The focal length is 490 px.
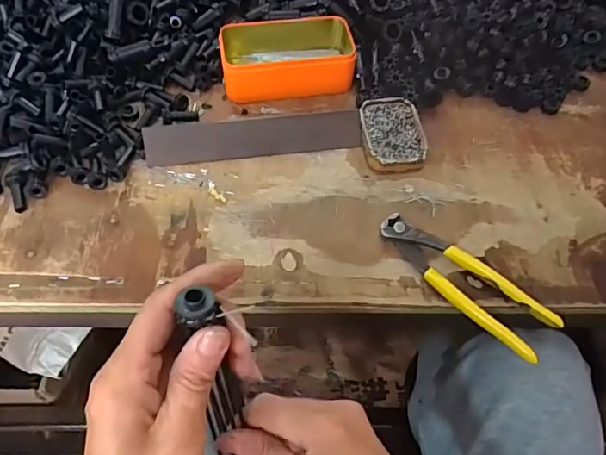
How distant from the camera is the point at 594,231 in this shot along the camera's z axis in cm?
45.0

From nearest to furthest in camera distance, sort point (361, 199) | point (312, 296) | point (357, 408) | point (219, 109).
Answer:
point (357, 408) → point (312, 296) → point (361, 199) → point (219, 109)

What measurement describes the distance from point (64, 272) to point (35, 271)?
0.080ft

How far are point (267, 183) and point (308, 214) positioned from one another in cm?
5.2

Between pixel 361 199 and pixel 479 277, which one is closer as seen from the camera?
pixel 479 277

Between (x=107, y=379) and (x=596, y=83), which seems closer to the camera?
(x=107, y=379)

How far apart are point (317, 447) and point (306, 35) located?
1.444 feet

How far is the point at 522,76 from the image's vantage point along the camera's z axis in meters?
0.526

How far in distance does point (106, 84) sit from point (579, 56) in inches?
21.02

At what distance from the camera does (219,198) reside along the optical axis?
468 millimetres

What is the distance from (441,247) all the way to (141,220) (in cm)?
27.5

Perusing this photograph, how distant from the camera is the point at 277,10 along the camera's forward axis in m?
0.579

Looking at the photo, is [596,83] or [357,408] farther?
[596,83]

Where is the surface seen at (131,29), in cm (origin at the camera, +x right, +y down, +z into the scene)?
(-18.9, -21.8, 53.7)

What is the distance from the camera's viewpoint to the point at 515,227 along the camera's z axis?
45.4cm

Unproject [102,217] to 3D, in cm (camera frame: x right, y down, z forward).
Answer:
(-18.5, -0.9, 45.1)

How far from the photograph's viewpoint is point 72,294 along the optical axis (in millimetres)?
413

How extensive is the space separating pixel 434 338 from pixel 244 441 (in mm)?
534

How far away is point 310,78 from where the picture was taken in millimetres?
530

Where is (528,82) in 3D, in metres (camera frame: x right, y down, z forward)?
(0.244, -0.157, 0.524)

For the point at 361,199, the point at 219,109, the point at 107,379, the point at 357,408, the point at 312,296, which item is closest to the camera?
the point at 107,379

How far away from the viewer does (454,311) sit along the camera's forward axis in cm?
41.1

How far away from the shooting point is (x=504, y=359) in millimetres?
441
